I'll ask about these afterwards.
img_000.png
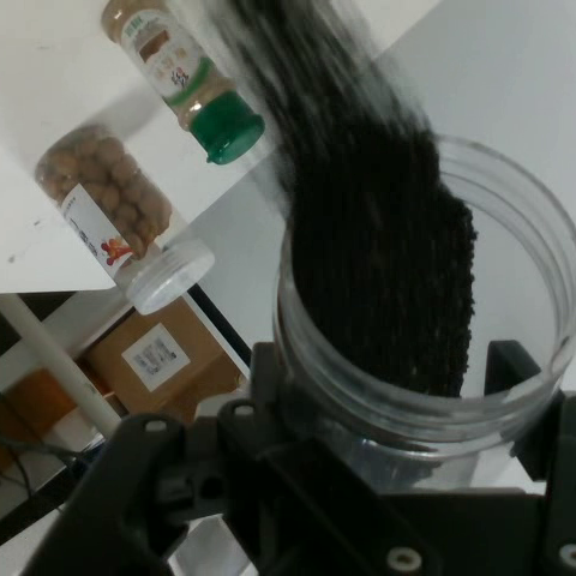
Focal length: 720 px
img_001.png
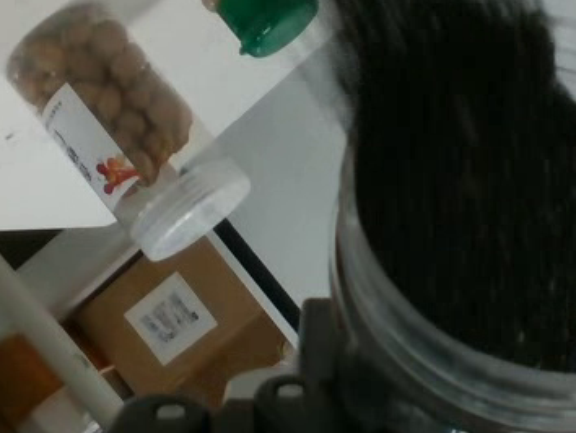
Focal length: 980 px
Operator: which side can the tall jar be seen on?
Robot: Left.
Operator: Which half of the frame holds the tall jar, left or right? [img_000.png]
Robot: Left.
